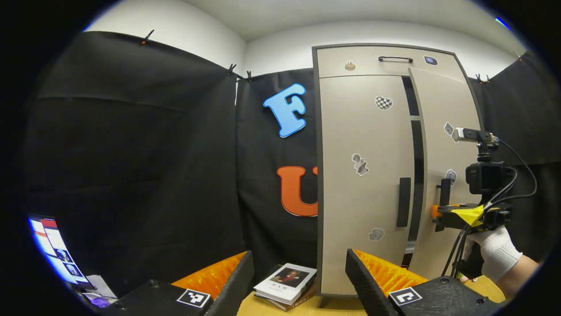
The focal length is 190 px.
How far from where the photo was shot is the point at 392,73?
16.56 inches

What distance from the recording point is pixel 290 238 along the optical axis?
947mm

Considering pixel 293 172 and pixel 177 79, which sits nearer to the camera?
pixel 177 79

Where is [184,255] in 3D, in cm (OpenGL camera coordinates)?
(-46.7, -49.1, -66.1)

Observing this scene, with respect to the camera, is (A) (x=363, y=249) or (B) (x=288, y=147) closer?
(A) (x=363, y=249)

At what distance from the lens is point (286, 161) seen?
38.75 inches

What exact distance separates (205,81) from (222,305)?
1030 mm

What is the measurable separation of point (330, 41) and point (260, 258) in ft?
6.144

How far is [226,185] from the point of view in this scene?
960 millimetres

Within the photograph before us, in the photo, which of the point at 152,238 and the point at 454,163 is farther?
the point at 152,238

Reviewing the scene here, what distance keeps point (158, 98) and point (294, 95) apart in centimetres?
71.5

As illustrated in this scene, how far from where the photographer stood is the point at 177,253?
2.097 ft

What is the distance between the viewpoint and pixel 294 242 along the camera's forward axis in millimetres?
939

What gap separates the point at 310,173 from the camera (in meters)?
0.941

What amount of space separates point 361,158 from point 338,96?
0.202 m

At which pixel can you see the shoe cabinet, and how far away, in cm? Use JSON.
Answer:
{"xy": [391, 165], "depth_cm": 41.4}

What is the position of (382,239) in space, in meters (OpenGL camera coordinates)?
(0.279, -0.255, -0.407)

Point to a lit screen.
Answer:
(53, 249)

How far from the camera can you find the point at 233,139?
103.1 cm
